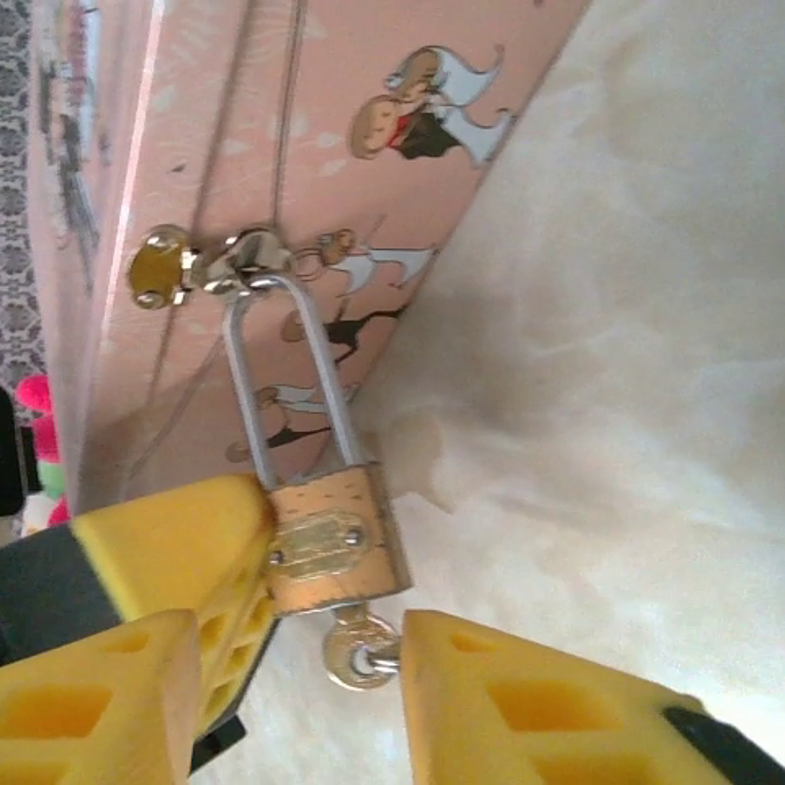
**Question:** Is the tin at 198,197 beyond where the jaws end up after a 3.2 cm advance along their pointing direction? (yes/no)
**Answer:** yes

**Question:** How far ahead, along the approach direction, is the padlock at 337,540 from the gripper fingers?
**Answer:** 2.4 cm forward.

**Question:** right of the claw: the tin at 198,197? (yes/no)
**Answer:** no

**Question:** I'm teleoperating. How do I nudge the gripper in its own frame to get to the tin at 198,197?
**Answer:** 2.0 cm left, 5.3 cm up, 5.8 cm forward.

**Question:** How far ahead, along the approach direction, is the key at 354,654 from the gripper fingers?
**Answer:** Approx. 1.3 cm.

